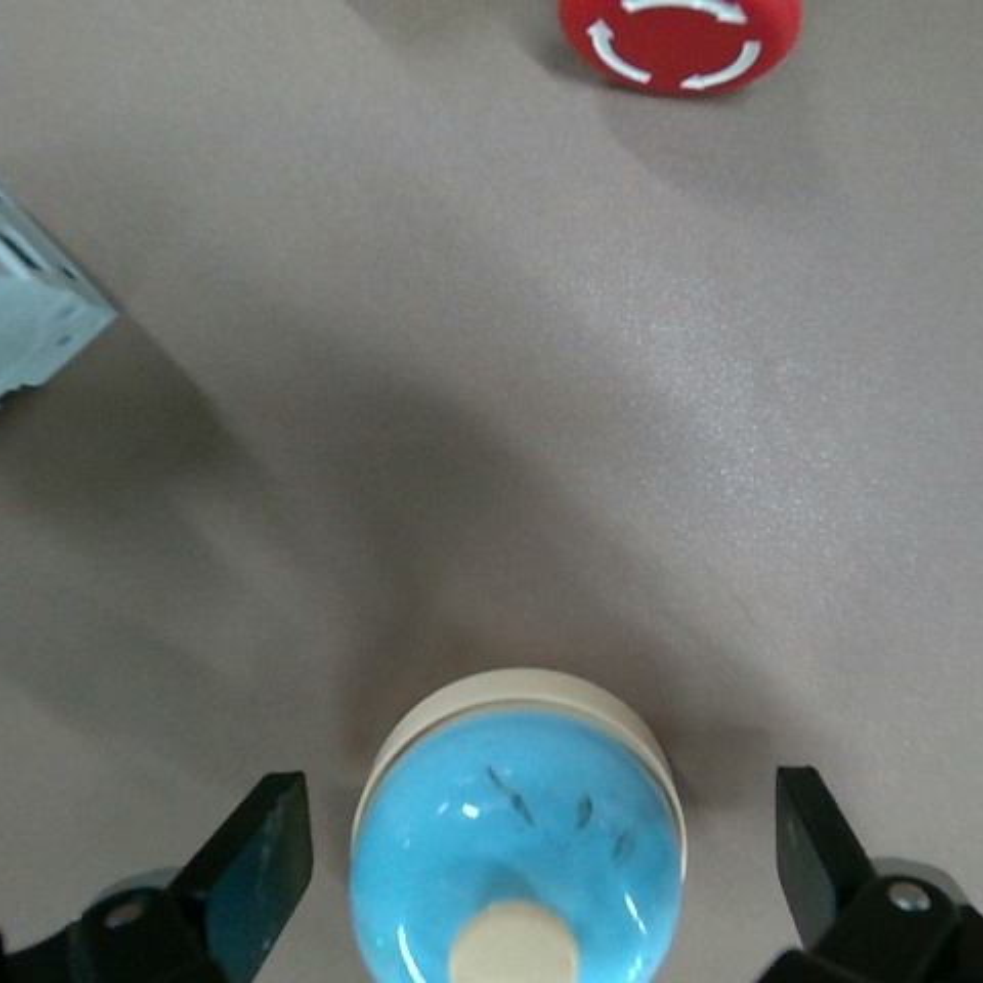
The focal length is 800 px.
From the camera's perspective on the wrist, up or down to point at the white circuit breaker?
up
How should I move, left or right, to get my gripper in line with the white circuit breaker?
left
